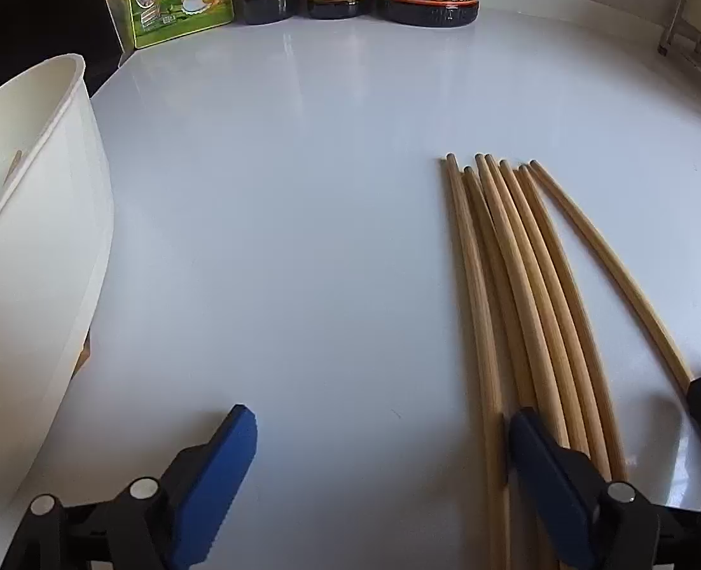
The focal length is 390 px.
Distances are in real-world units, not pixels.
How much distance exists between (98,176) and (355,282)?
124 mm

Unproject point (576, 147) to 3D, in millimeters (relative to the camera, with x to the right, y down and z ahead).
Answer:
(132, -85, 193)

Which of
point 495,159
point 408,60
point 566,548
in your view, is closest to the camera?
point 566,548

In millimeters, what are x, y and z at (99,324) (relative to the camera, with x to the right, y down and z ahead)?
(-112, 15, 147)

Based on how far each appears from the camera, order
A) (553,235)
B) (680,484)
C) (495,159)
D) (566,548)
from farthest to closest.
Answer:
1. (495,159)
2. (553,235)
3. (680,484)
4. (566,548)

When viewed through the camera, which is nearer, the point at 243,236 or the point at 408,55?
the point at 243,236

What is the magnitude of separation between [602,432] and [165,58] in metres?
0.44

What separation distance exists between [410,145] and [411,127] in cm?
1.7

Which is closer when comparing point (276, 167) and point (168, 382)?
point (168, 382)

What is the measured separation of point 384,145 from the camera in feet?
0.64

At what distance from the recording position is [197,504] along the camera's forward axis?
0.237ft

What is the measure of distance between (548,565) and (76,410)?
0.18 m

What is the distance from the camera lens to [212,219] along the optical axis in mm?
174

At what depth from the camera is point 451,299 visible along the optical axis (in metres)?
0.14

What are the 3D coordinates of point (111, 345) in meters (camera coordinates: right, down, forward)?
(-0.101, 0.024, 0.141)

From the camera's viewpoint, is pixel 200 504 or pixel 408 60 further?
pixel 408 60

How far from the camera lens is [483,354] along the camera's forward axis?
0.420ft

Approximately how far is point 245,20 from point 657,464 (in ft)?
1.55

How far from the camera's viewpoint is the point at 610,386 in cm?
11.8

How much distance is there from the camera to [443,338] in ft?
0.44

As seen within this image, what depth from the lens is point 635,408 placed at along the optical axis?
112 millimetres

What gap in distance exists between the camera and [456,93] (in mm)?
225

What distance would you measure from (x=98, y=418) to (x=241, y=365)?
0.07m
